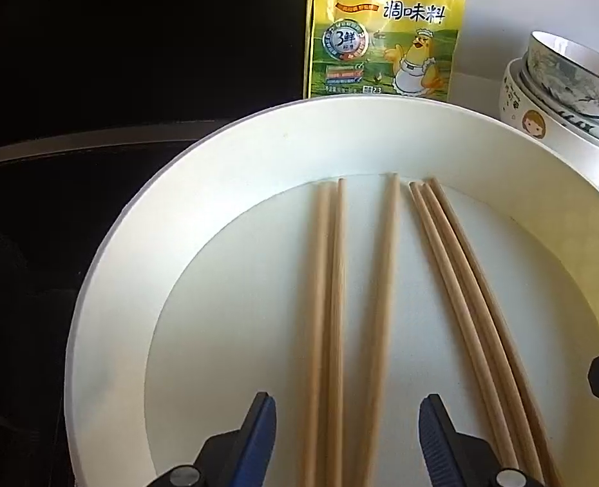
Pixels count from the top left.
sensor-to-surface at (119, 90) distance: 28.6 cm
the surface at (29, 251) observed depth: 25.0 cm
depth to the surface at (535, 259): 21.6 cm
